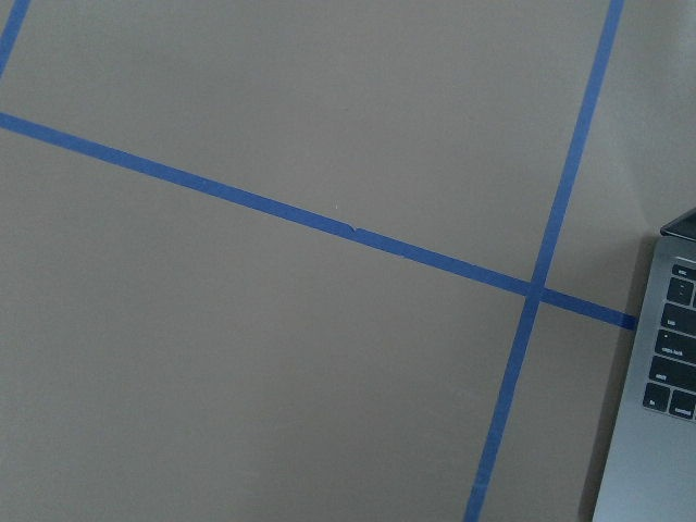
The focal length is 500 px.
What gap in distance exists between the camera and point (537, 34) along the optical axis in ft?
1.198

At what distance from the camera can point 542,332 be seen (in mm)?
349

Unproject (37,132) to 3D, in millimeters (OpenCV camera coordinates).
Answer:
(-212, -90, 344)

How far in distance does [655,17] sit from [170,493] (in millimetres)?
479

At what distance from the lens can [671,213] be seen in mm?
359

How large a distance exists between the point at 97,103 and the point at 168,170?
0.068 metres

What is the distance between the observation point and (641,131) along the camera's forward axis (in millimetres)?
363

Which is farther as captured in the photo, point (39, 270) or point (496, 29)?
point (496, 29)

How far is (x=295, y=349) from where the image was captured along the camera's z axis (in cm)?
34.1

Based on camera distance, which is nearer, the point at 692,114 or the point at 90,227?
the point at 90,227

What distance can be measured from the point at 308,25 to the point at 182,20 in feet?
0.290

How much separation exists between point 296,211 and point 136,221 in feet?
0.355

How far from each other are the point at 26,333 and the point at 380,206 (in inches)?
9.90

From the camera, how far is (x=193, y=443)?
13.11 inches

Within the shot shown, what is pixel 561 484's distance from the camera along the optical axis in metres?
0.341

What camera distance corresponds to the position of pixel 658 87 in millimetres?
366

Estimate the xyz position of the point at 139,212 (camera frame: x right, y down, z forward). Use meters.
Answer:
(-0.142, -0.034, 0.343)

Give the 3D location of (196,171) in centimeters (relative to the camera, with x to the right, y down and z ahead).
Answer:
(-10.4, -6.3, 34.7)

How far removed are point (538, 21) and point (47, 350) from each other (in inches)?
16.23

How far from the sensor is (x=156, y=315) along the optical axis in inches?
13.32
